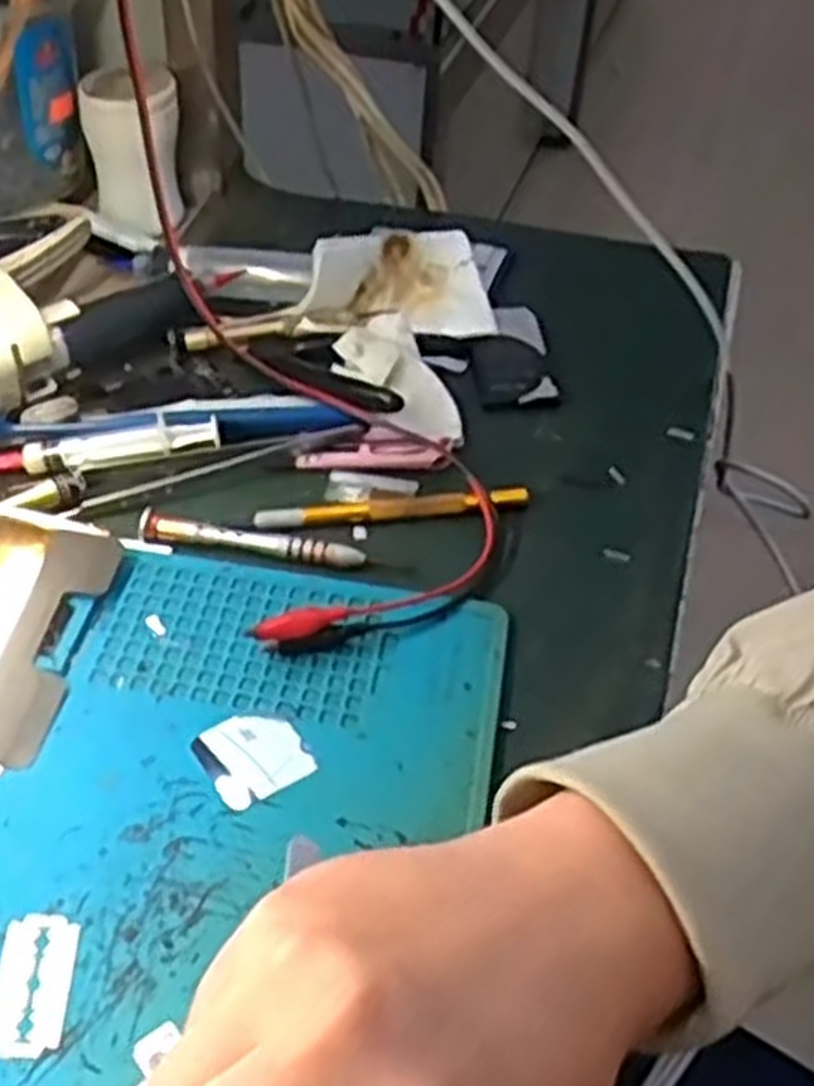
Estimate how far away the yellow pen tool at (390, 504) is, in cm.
46.8
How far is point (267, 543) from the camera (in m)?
0.45
